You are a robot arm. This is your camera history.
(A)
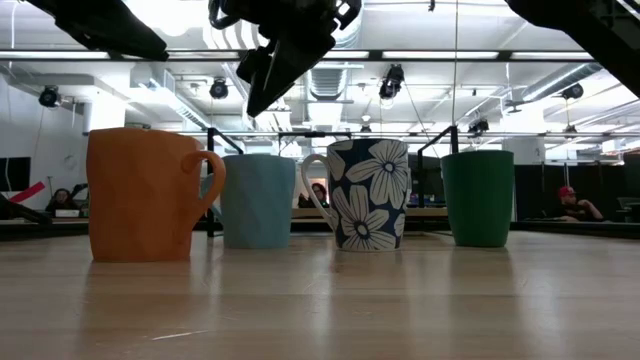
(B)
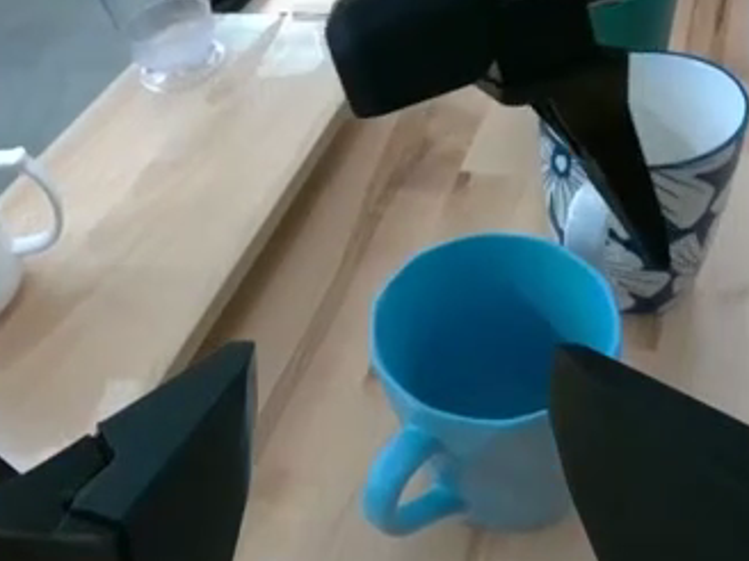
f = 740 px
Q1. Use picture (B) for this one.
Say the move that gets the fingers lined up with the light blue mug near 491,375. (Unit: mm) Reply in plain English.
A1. I'd say 59 mm to the right and 115 mm down.

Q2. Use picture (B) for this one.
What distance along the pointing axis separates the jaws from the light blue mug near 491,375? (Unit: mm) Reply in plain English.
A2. About 199 mm.

